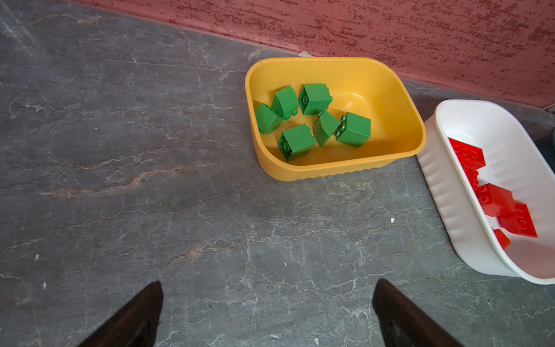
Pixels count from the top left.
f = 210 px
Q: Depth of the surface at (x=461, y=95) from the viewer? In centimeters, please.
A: about 46.9 centimeters
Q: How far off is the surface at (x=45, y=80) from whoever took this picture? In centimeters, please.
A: about 28.3 centimeters
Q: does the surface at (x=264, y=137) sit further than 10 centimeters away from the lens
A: yes
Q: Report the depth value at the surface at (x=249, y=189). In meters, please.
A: about 0.290 meters
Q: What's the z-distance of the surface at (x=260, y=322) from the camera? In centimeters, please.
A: about 23.6 centimeters
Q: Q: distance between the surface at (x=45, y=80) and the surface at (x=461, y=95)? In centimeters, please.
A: about 73.7 centimeters
